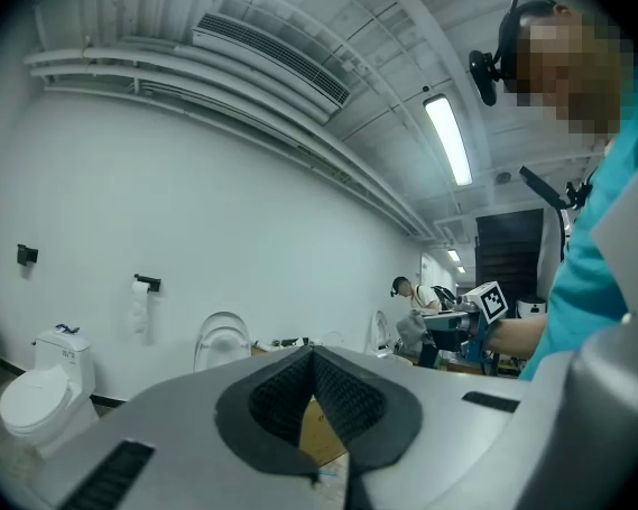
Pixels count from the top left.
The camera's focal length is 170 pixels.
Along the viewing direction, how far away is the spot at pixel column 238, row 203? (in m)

1.342 m

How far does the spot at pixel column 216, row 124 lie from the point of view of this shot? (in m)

1.160 m

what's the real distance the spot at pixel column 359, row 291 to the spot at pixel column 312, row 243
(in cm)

95.6 cm

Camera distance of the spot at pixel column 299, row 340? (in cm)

137.7 cm

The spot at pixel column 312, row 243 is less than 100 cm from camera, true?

no

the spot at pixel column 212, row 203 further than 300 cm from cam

no

